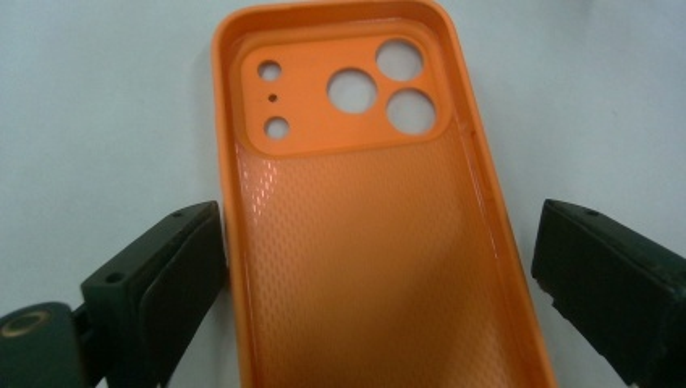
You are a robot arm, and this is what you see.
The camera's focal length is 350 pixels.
Next, the distance between the phone case near (368,219) and the point at (156,23). I need it in inches. A rough figure will do. Spell it out. Answer: four inches
Estimate the camera's range to the point at (340,83). I need it in inches. A rough figure will do. Spell it out. Answer: five inches
What distance separates the phone case near (368,219) from the camera, in inches? A rough figure will do. Spell it out. Answer: four inches
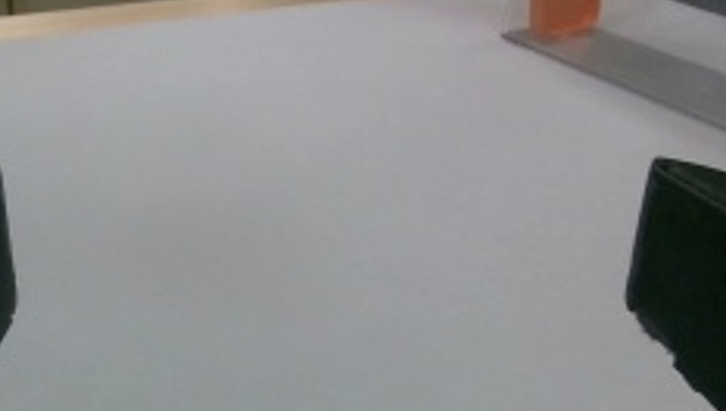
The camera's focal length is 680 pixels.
Next, the distance between the point at (66,381) and the point at (366,312). I need it in inches. A rough figure will do. Spell it out. Answer: four inches
Estimate the camera's range to the point at (66,381). I need it in inches. A rough figure will do. Spell it out. Answer: seven inches
What distance separates the point at (705,297) from the camera, in inches? A rough figure will do. Spell it out. Answer: four inches
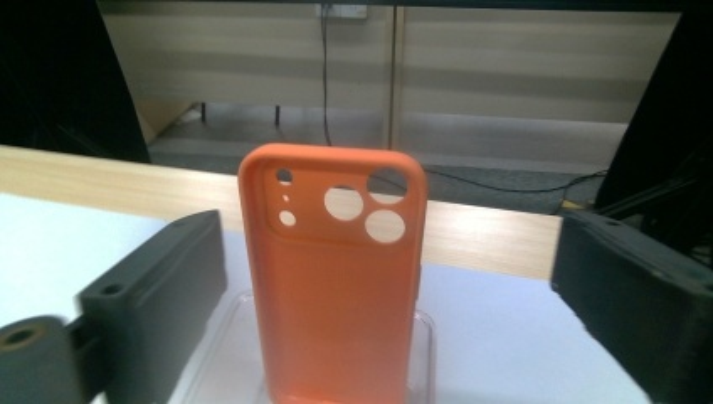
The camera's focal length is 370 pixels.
Next, the distance between the point at (493,184) and the point at (417,31). I need it in inches. A rough figure will do. Spell it out. Answer: twenty-seven inches
Estimate the camera's range to the orange phone case near (337,278). I need it in inches. A rough figure will do. Spell it out. Answer: six inches
What distance separates the point at (417,31) from the camera, in inches? A rough figure will do. Spell it out. Answer: forty-seven inches
